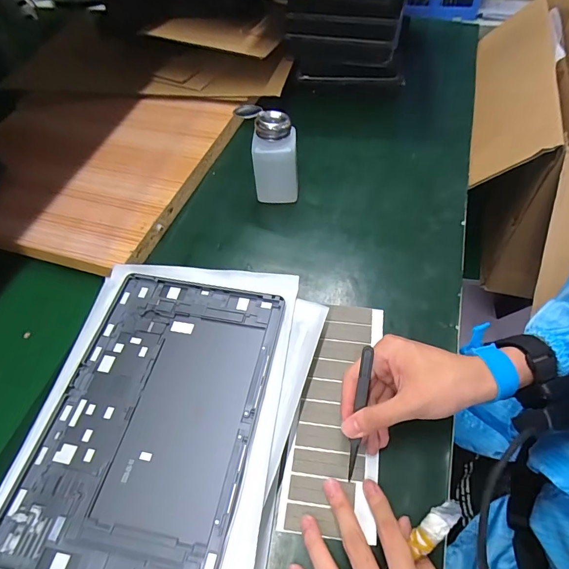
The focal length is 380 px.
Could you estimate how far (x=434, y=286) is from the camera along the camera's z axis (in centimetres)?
42.7

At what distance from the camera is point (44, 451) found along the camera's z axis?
310mm

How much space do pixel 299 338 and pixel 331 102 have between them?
0.447 meters

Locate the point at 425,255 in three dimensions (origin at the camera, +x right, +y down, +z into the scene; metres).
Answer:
(0.169, -0.035, 0.454)

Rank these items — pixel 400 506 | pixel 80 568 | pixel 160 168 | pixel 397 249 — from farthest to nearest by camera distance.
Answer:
pixel 160 168 → pixel 397 249 → pixel 400 506 → pixel 80 568

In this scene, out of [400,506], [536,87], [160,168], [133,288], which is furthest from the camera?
[536,87]

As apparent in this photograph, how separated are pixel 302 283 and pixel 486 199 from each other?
1.406 feet

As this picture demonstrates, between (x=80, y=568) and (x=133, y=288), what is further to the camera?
(x=133, y=288)

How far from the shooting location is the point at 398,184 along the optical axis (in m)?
0.527

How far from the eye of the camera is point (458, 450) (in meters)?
0.438

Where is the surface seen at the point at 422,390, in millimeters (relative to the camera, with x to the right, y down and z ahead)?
(108, 83, 293)

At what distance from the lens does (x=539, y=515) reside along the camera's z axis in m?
0.311

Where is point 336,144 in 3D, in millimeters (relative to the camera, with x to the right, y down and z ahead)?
(78, -207, 578)

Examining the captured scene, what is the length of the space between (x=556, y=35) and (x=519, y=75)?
0.360 ft

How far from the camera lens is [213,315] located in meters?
0.375

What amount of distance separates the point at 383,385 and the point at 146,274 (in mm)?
259

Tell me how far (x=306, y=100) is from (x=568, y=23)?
0.478 m

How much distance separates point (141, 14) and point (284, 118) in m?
0.365

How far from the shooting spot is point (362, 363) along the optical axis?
1.050 ft

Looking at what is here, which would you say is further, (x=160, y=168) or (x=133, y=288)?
(x=160, y=168)

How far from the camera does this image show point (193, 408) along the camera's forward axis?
0.327 metres

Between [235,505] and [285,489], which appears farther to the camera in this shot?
[285,489]

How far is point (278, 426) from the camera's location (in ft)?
1.058
